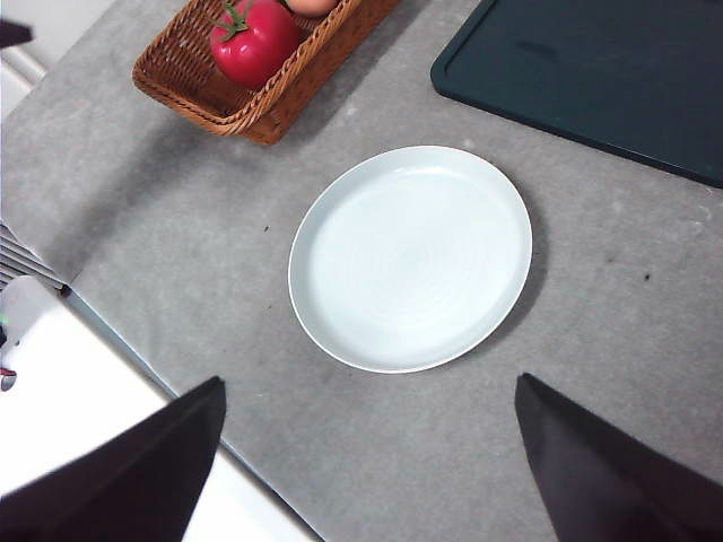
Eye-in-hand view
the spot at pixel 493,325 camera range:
0.331 m
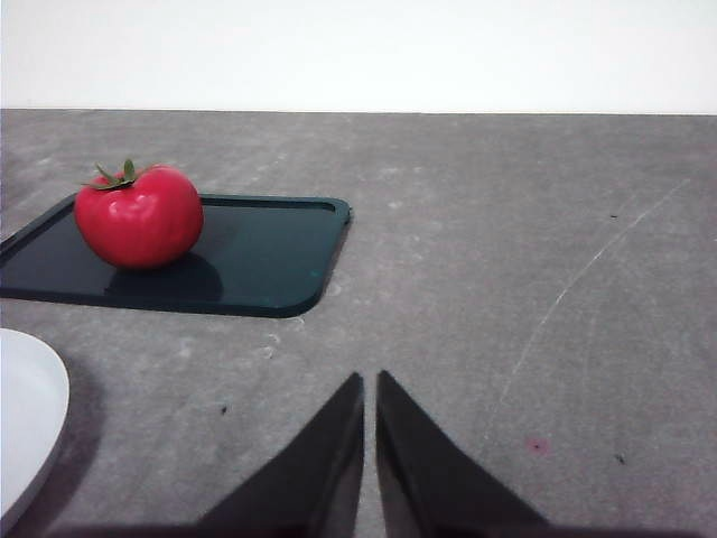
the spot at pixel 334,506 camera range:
0.081 m
